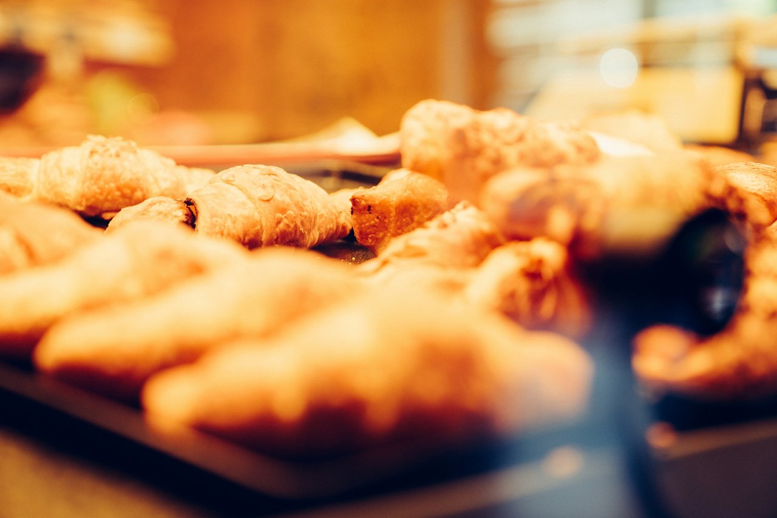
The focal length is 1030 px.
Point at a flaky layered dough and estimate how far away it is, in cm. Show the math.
Pixel: (375, 378)
Opposite edges: (142, 396), (590, 363)
Apparent size = sqrt((590 - 142)^2 + (396 - 363)^2) = 449 px
Actual size: about 14.0 cm
Distance = focal length * actual size / apparent size = 1030 * 14.0 / 449 = 32.1 cm
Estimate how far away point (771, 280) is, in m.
0.398
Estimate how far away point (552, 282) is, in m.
0.382
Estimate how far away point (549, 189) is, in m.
0.383
